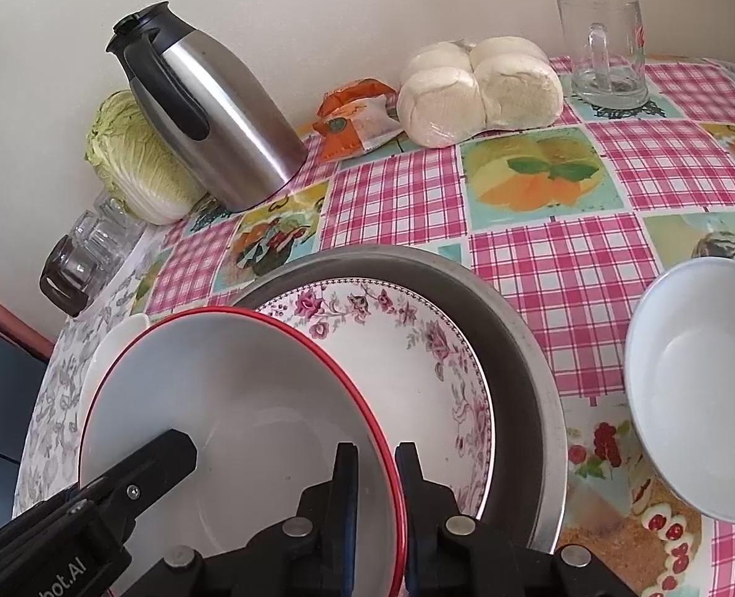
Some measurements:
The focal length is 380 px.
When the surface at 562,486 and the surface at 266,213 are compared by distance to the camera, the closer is the surface at 562,486.
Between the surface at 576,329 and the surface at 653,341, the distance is 56 mm.
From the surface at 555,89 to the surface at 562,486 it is 302 mm.
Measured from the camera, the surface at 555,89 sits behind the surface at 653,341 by 124 mm.
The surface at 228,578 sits 57 mm from the camera.
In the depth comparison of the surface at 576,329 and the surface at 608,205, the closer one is the surface at 576,329.
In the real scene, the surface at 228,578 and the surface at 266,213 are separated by 381 mm, point to point.
